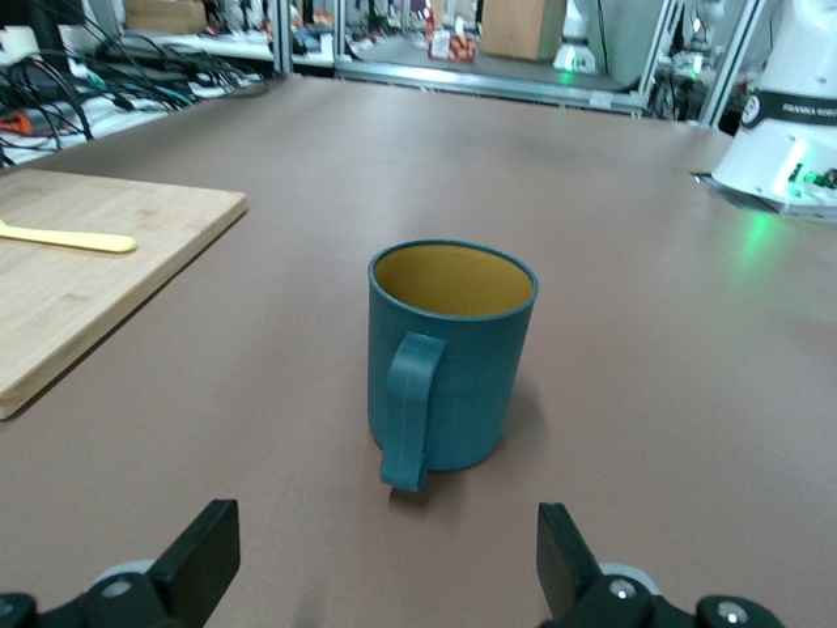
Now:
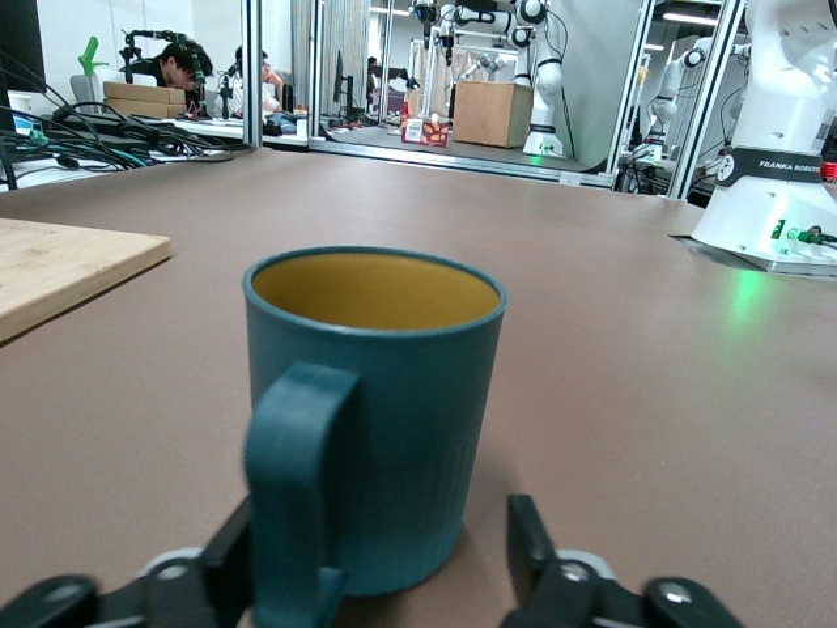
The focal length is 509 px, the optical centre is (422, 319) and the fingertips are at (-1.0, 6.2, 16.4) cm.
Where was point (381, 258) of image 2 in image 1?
[452, 249]
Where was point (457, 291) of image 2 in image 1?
[505, 279]
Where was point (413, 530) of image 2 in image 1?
[472, 433]
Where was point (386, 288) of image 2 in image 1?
[458, 276]
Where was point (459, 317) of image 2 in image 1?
[508, 303]
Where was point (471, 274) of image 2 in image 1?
[514, 264]
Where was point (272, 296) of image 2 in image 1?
[388, 286]
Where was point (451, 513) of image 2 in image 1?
[495, 423]
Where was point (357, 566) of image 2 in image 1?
[436, 452]
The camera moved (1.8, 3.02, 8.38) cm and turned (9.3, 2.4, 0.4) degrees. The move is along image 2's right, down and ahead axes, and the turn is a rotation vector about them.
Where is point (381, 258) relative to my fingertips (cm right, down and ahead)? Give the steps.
Match in image 1: (452, 249)
Lens distortion: small
With the camera's turn undone = (452, 249) rotated by (-9.3, -2.4, -0.4) degrees = (430, 332)
Shift in y = 332 - 258 = 74 px
Pixels from centre = 332 - 319 = 13 px
Depth = (focal length · move down - pixels from centre · move ahead) / shift = (509 · 3.02 - 13 · 8.38) / 74 = (1537.18 - 108.94) / 74 = 1428.24 / 74 = 19.3 cm
Right of the camera = (x - centre x) · depth / focal length = (381 - 422) · 19.3 / 509 = -1.6 cm
Down from the camera = (y - centre y) · depth / focal length = (258 - 319) · 19.3 / 509 = -2.3 cm
From the fingertips = (right, down, depth) - fingertips = (-1.6, -2.3, 19.3) - (-1.0, 6.2, 16.4) = (-0.6, -8.5, 2.9) cm
Between the fingers? no
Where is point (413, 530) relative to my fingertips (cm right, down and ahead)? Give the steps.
Match in image 1: (472, 433)
Lens distortion: small
With the camera's turn undone = (472, 433) rotated by (-9.3, -2.4, -0.4) degrees = (454, 523)
Shift in x = 454 - 413 = 41 px
Pixels from centre = 454 - 422 = 32 px
Depth = (focal length · move right - pixels from centre · move ahead) / shift = (509 · 1.8 - 32 · 8.38) / 41 = (916.2 - 268.16) / 41 = 648.04 / 41 = 15.8 cm
Right of the camera = (x - centre x) · depth / focal length = (413 - 422) · 15.8 / 509 = -0.3 cm
Down from the camera = (y - centre y) · depth / focal length = (530 - 319) · 15.8 / 509 = 6.5 cm
From the fingertips = (right, down, depth) - fingertips = (-0.3, 6.5, 15.8) - (-1.0, 6.2, 16.4) = (0.7, 0.3, -0.6) cm
Between the fingers? yes
